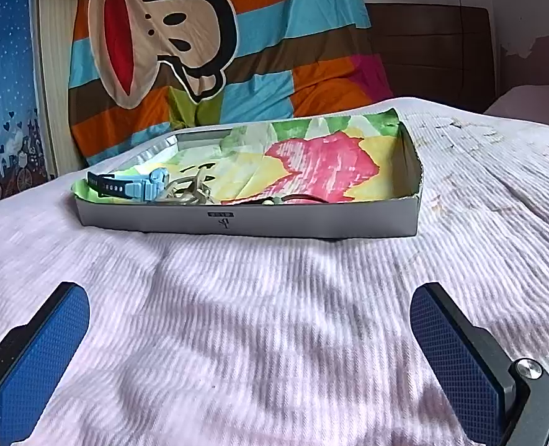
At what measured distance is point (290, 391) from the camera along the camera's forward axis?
0.626 feet

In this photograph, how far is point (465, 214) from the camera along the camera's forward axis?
11.77 inches

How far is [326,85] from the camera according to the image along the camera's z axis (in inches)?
53.15

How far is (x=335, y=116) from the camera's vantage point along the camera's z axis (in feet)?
1.67

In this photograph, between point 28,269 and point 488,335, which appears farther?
point 28,269

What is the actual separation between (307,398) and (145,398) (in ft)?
0.29

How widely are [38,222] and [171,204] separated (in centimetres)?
15.3

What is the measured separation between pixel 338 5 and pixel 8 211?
4.999 feet

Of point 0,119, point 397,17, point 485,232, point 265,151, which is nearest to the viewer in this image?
point 485,232

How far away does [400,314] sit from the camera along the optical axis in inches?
8.46

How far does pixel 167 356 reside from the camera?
221 mm

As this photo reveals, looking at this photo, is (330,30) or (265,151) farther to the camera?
(330,30)

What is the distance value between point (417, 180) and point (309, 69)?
1236mm

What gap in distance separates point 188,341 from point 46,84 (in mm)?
1438

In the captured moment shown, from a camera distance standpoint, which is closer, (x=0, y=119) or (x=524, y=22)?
(x=0, y=119)

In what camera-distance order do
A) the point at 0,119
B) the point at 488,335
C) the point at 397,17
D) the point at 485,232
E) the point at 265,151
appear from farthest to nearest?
1. the point at 397,17
2. the point at 0,119
3. the point at 265,151
4. the point at 485,232
5. the point at 488,335

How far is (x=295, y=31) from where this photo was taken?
4.684 feet

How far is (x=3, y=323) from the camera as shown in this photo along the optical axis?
0.21 m

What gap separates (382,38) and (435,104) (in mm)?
1154

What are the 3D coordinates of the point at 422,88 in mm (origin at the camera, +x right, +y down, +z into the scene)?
(694, -598, 1584)

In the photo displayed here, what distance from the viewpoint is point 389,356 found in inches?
7.60

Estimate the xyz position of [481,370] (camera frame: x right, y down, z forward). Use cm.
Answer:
(4.5, 3.3, 6.9)

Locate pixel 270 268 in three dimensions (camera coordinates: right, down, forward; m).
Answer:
(-0.003, 0.034, 0.284)
